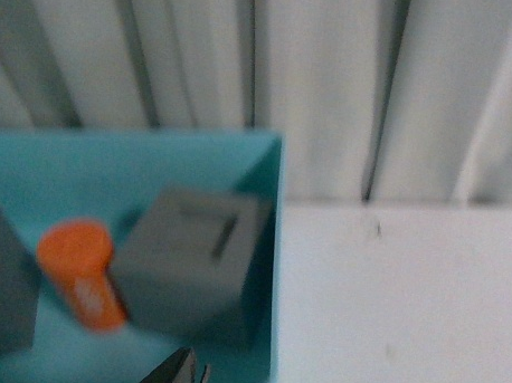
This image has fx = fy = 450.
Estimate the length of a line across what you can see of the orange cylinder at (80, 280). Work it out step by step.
Real span: about 8.4 cm
Endpoints: (69, 220), (89, 328)
Apparent span = sqrt((89 - 69)^2 + (328 - 220)^2) = 110 px
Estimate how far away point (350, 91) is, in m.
0.377
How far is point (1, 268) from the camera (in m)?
0.318
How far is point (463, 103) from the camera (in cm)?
37.5
